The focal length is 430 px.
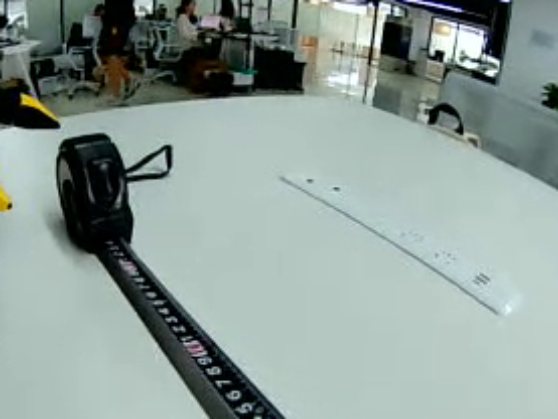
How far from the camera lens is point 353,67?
6.076 metres

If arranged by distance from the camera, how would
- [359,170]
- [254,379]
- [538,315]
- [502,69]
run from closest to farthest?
1. [254,379]
2. [538,315]
3. [359,170]
4. [502,69]

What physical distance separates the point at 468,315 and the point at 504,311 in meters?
0.046

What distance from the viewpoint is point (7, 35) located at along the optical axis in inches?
141.58

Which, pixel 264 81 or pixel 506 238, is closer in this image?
pixel 506 238

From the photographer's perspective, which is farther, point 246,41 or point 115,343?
point 246,41

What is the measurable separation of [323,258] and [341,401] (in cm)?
15.1

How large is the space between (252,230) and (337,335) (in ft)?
0.466

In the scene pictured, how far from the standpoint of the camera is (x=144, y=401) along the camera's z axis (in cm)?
19.6

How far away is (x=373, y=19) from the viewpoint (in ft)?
19.930

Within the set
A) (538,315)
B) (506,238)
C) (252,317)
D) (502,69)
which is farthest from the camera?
(502,69)

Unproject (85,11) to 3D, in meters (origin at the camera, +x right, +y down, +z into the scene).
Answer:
(-2.653, -3.084, 5.379)

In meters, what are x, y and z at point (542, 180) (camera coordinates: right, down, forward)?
(0.623, -0.099, 0.869)

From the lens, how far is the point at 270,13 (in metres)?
5.991

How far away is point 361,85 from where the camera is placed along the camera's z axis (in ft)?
19.084

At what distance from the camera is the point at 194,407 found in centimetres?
19.9

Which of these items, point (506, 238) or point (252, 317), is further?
point (506, 238)

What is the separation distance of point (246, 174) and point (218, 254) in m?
0.187

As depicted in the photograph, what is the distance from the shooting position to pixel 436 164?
0.699 m

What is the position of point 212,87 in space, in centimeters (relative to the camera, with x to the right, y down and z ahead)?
(-67.3, -133.6, 446.1)

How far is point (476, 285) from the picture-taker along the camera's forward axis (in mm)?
357

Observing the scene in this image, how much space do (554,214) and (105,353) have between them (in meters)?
0.698

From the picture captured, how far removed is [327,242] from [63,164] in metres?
0.238
